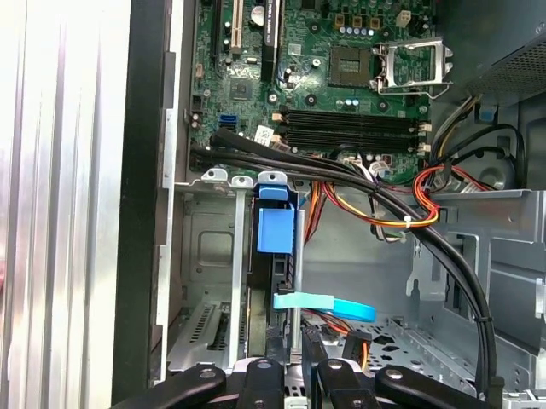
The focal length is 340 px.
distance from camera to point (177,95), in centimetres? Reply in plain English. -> In camera coordinates, point (177,95) has a depth of 18.7 centimetres.
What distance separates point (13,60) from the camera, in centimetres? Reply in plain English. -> Along the camera's viewing axis, point (13,60) is 34.1 centimetres out.
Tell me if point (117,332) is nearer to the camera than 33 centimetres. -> Yes.
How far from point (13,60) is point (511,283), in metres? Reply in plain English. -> Measured point to point, point (511,283) and point (13,60) are 0.488 metres apart.
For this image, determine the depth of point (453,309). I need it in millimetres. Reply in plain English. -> Relative to the camera, point (453,309) sits at a depth of 360 millimetres.
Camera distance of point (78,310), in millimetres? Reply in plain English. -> Point (78,310) has a depth from the camera of 345 millimetres.
